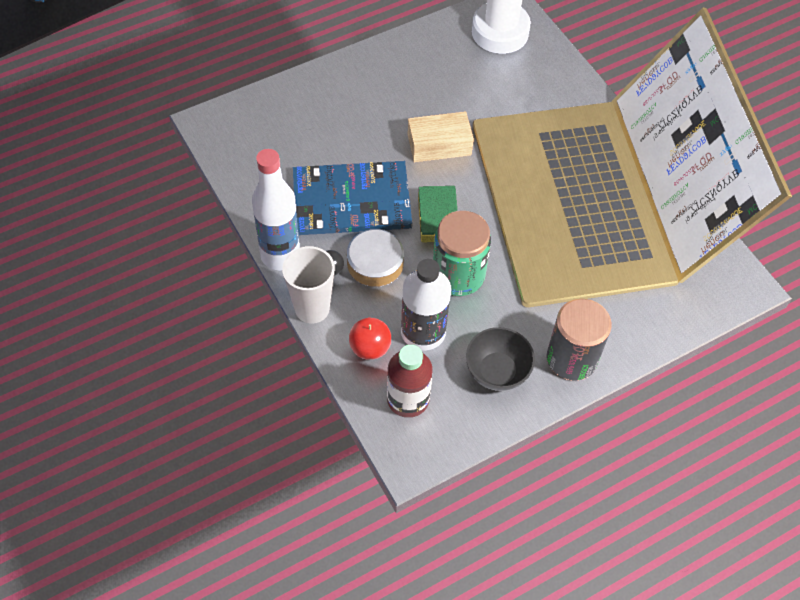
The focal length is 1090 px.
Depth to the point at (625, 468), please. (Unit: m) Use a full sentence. The camera is separated from the point at (625, 468) by 2.49 m.
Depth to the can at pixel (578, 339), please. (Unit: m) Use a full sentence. The can at pixel (578, 339) lies at roughly 1.45 m from the camera.
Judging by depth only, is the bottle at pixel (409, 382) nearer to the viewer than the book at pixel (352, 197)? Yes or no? yes
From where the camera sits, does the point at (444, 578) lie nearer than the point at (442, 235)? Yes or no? no
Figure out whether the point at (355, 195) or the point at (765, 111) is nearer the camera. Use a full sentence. Looking at the point at (765, 111) and the point at (355, 195), the camera sits closer to the point at (355, 195).
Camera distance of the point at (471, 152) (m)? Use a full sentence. The z-distance from the camera to the point at (471, 152) is 1.74 m.
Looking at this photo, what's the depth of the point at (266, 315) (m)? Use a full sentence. In this image, the depth of the point at (266, 315) is roughly 2.68 m.
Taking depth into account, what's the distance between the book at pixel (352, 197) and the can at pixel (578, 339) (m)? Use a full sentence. Measured in 3D, the distance from the book at pixel (352, 197) to the can at pixel (578, 339) is 0.44 m.
